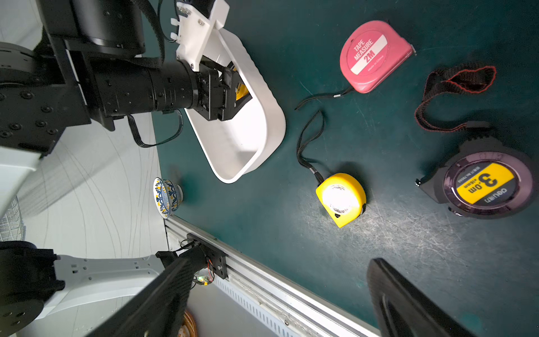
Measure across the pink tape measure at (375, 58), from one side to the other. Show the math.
Physical span ≈ 5.9 cm
Opposite edges: (352, 33), (389, 74)
Apparent span = √((389 - 352)² + (74 - 33)²) = 55 px
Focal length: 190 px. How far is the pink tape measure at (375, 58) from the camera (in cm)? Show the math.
Distance = focal length × physical span / apparent span = 190 × 5.9 / 55 = 20.4 cm
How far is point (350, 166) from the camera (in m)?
0.254
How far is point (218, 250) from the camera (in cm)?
49.0
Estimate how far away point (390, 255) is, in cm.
23.8
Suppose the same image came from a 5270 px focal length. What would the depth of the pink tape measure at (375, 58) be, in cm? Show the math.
Distance = focal length × physical span / apparent span = 5270 × 5.9 / 55 = 565.3 cm
